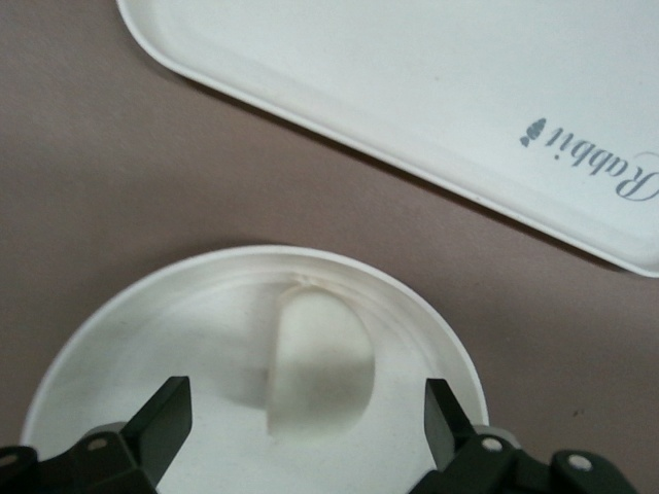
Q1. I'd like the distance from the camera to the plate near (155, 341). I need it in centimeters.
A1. 17.4 centimeters

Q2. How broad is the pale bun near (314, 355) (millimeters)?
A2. 44 millimeters

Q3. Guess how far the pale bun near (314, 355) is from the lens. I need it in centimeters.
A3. 16.8 centimeters

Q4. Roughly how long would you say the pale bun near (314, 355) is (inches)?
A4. 2.5 inches

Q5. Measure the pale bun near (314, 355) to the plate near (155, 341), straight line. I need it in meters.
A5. 0.070 meters

